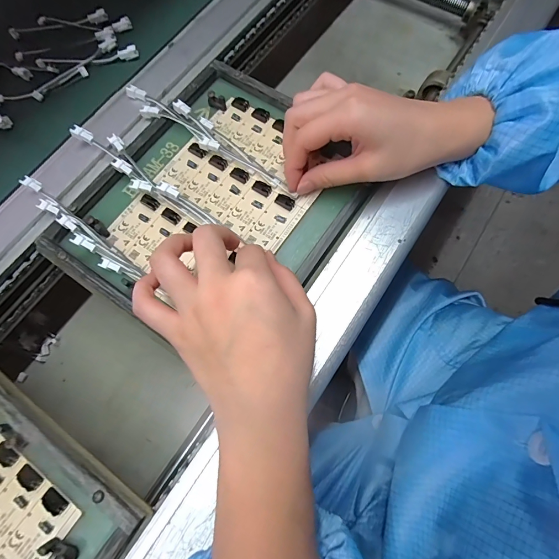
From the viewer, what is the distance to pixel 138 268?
10.88 inches

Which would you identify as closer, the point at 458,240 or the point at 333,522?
the point at 333,522

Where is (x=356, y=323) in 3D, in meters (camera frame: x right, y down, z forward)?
(0.057, 0.033, 0.254)

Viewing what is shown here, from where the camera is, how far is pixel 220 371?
0.190 m

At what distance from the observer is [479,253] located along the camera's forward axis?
1.037 meters

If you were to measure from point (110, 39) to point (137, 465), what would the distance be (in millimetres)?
420

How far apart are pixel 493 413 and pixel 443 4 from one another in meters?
0.524

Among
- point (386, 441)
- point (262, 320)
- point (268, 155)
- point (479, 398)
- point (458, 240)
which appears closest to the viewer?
point (262, 320)

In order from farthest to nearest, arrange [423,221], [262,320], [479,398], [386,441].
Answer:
[386,441]
[423,221]
[479,398]
[262,320]

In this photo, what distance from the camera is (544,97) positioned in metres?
0.227

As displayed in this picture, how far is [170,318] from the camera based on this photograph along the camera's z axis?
209 mm

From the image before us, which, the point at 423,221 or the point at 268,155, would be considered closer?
the point at 423,221

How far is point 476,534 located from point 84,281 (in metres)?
0.326

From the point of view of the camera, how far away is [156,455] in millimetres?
325

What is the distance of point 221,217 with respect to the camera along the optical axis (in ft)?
0.965

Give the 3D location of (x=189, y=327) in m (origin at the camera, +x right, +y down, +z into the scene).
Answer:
(-0.052, 0.028, 0.200)

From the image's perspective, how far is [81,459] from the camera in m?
0.232

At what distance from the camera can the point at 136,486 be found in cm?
30.7

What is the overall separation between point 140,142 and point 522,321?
41.3 centimetres

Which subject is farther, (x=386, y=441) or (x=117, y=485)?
(x=386, y=441)

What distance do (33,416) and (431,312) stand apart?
16.84 inches

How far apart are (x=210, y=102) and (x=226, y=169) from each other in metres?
0.076

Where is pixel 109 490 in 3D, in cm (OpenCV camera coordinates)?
(-11.0, 13.7, 22.3)
